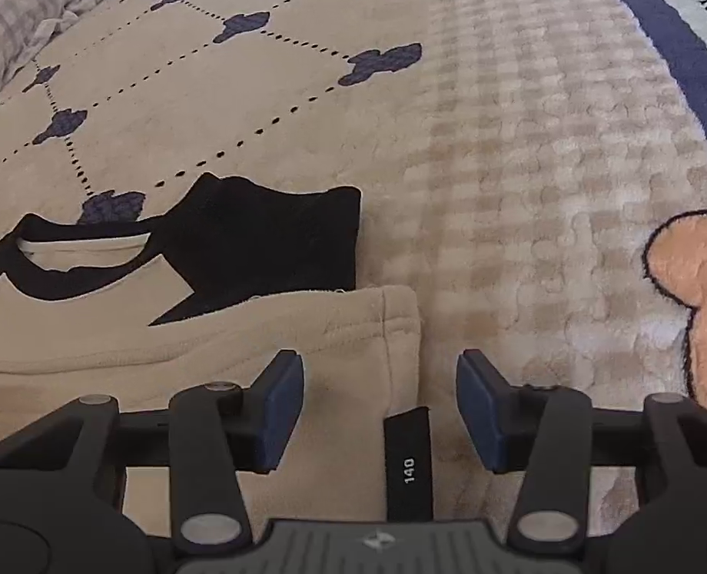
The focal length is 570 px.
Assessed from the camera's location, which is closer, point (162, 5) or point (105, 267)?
point (105, 267)

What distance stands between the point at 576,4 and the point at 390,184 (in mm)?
216

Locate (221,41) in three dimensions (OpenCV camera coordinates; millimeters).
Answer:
(-125, -226, 488)

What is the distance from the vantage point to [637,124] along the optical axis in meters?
0.237

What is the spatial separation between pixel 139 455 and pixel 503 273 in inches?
5.88

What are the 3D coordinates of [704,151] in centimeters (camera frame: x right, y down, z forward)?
(15.3, -5.6, 21.1)

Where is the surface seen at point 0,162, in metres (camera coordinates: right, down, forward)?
(-0.339, -0.109, 0.462)

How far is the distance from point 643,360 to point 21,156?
506mm

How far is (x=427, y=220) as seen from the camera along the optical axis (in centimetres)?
23.7

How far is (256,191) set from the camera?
265 millimetres

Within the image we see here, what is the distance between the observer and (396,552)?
0.056 metres

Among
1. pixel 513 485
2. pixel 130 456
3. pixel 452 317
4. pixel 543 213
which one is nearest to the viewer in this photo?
pixel 130 456

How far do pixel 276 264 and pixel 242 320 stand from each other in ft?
0.156

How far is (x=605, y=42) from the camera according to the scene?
0.971 ft

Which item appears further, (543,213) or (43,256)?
(43,256)

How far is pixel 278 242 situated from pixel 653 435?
18.2 centimetres

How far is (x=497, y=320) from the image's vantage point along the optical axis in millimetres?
190

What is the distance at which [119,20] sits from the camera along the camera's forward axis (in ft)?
2.190

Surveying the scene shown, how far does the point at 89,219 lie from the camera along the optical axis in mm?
325

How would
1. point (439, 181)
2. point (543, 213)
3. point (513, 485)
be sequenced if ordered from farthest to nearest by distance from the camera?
point (439, 181) > point (543, 213) > point (513, 485)

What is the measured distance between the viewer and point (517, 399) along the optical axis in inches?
3.77

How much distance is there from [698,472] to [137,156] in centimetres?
38.3
